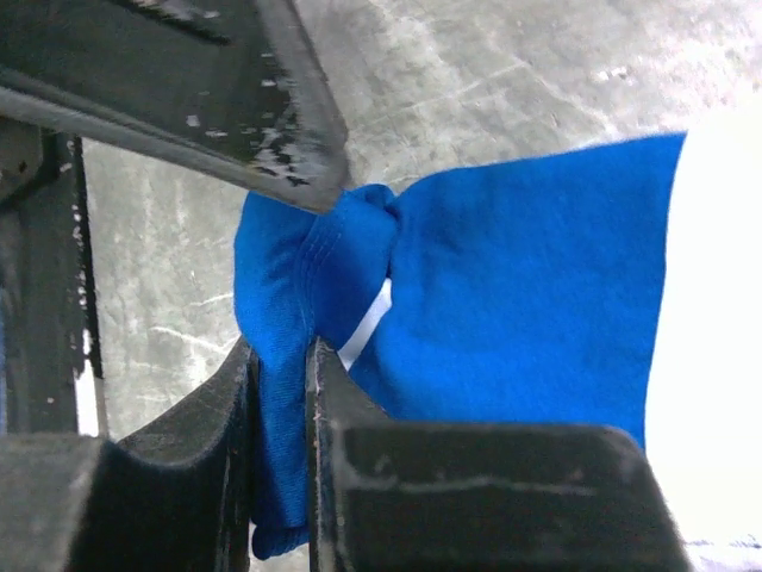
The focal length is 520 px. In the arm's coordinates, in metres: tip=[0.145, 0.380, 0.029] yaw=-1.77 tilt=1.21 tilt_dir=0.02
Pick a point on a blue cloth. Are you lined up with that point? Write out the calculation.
Blue cloth: pixel (517, 247)
Where the gripper would land if lowered vertically: (294, 348)
Error right in the image ~ 0.062 m
Error up in the image ~ 0.022 m
Image right, in the arm's axes = (cos(yaw), sin(yaw)) = (cos(-1.77), sin(-1.77)) = (-0.198, -0.980)
Image up, in the arm's axes = (-sin(yaw), cos(yaw)) = (0.980, -0.198)
Move = error right * image right + error up * image up = 0.062 * (-0.198, -0.980) + 0.022 * (0.980, -0.198) = (0.009, -0.065) m
Target = tip + move = (0.145, 0.380) + (0.009, -0.065) = (0.154, 0.315) m
Distance to move = sqrt(0.009**2 + (-0.065)**2) = 0.066 m
Lined up (within 0.02 m)? 0.066 >= 0.02, so no
